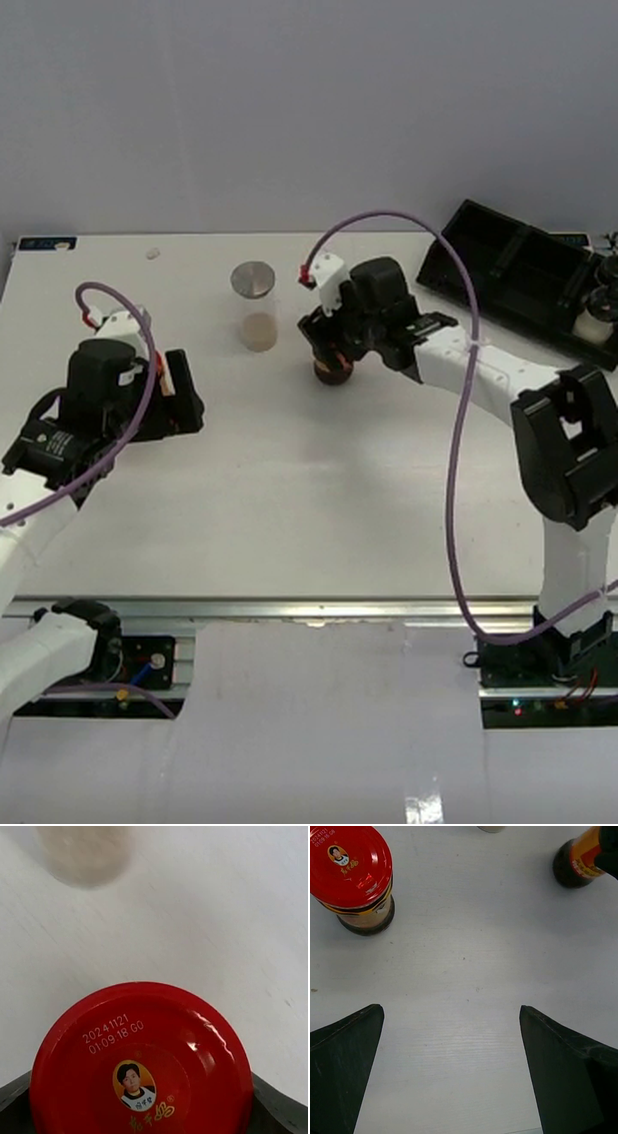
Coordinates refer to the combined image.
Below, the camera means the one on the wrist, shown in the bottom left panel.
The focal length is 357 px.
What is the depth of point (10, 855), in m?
0.229
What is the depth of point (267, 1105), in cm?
9.7
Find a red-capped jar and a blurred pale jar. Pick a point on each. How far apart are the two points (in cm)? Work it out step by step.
Red-capped jar: at (142, 1092), depth: about 9.9 cm
Blurred pale jar: at (81, 842), depth: about 23.2 cm
Offset across the image: about 14.7 cm
Depth offset = 23.2 - 9.9 = 13.3 cm
Distance = sqrt(offset across the image^2 + depth offset^2) = sqrt(14.7^2 + 13.3^2) = 19.8 cm
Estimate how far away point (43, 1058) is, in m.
0.099
